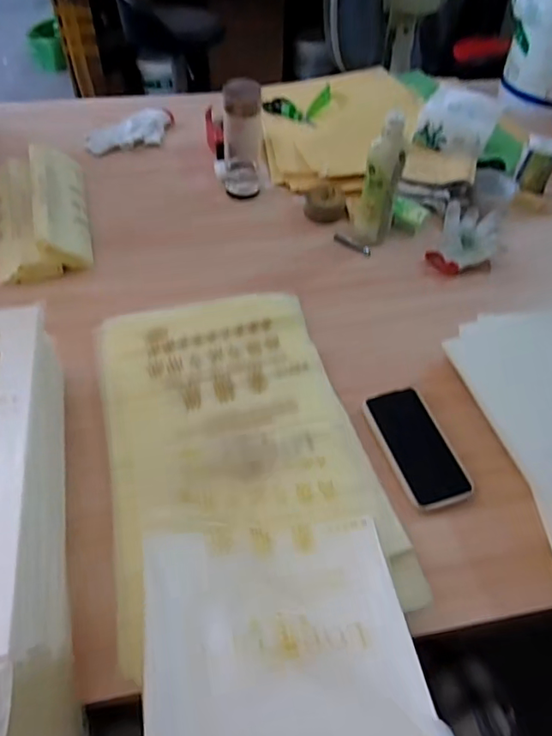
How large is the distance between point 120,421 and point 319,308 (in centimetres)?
38.1

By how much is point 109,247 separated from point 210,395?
38.2cm

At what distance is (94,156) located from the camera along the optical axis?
1047mm

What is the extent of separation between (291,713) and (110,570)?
24.1cm

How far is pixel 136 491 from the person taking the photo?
1.981ft

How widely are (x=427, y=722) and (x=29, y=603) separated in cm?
35.1

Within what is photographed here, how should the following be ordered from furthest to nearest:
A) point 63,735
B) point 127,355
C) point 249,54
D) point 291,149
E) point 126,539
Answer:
point 249,54 → point 291,149 → point 127,355 → point 126,539 → point 63,735

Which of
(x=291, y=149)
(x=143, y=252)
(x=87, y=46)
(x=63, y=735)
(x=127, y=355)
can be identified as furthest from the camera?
(x=87, y=46)

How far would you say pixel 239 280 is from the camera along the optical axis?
92.0 cm

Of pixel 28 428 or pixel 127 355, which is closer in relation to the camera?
pixel 28 428

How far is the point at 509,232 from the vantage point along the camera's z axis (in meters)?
0.97

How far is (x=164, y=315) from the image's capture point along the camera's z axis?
2.579 feet

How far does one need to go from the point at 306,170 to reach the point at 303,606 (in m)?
0.78

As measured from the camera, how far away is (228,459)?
2.128 ft

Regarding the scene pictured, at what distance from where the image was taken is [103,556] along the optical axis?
583 mm

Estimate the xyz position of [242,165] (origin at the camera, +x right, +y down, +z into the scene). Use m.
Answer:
(-0.062, -0.368, 0.961)

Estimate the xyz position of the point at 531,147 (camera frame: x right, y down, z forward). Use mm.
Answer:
(472, -408, 992)

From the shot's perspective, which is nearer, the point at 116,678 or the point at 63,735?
the point at 63,735

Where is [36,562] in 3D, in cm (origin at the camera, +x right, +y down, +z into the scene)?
(-21.9, 17.7, 48.0)

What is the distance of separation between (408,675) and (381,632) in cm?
4.4

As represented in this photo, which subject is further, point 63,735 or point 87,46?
point 87,46

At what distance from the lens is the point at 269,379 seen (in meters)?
0.72

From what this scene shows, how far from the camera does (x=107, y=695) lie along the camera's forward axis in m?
0.50
